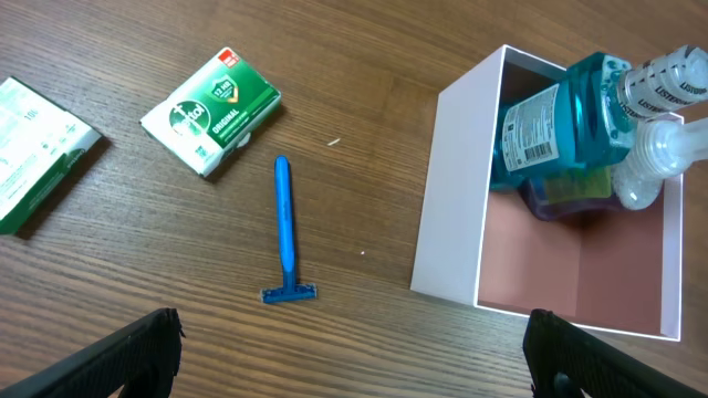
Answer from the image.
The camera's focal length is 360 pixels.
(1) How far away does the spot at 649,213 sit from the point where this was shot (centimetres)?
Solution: Close to 31.5 centimetres.
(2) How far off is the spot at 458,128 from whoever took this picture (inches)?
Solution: 11.6 inches or so.
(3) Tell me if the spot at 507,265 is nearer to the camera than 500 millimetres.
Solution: Yes
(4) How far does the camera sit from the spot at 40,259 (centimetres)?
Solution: That's 24.0 centimetres.
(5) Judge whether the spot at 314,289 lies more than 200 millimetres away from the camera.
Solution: Yes
